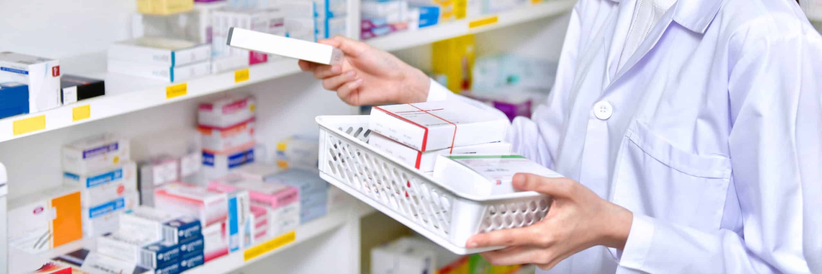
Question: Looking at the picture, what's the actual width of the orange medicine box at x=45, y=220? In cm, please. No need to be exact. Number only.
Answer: 10

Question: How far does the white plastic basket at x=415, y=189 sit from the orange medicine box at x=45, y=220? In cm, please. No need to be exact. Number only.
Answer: 63

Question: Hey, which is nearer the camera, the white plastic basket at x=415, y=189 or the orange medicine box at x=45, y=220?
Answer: white plastic basket

